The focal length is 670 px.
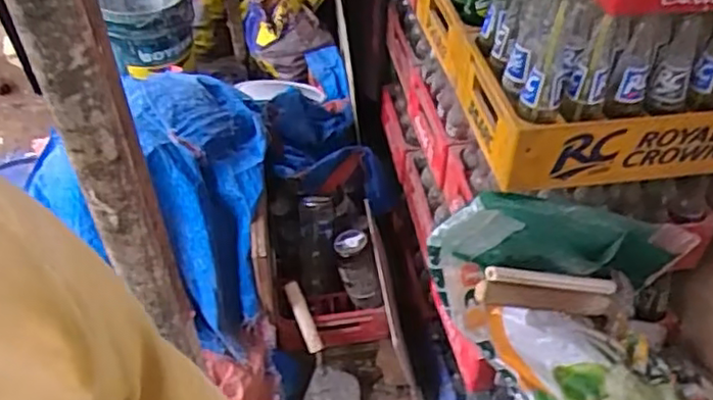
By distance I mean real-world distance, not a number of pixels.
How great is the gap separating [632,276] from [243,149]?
0.797 metres

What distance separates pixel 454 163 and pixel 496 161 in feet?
0.879

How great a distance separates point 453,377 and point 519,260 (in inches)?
18.68

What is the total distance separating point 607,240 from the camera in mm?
1030

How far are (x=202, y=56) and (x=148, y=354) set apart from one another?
2.038m

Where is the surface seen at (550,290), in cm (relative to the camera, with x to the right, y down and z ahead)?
(31.0, 14.5, 106.5)

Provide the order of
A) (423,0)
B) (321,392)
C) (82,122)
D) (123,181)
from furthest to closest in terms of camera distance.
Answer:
(321,392) → (423,0) → (123,181) → (82,122)

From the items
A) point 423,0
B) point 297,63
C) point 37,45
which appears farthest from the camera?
point 297,63

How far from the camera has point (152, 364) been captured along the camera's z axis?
1.391 ft

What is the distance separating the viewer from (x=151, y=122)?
1309mm

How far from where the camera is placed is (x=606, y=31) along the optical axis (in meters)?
0.866

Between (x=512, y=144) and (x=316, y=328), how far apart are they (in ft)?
2.631

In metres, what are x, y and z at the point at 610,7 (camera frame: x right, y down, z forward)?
(0.328, -0.249, 0.860)

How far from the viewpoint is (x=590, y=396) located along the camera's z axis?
1.022 metres

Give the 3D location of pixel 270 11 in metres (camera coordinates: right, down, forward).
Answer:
(-0.267, -0.583, 2.056)

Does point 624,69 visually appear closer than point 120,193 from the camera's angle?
No

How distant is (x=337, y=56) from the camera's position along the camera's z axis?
2121mm

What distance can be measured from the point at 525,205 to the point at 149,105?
766 millimetres

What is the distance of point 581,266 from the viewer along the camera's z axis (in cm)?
105.2

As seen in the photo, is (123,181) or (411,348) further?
(411,348)

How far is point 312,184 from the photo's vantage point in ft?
5.364

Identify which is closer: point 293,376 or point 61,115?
point 61,115

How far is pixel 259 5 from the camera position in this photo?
206.2cm
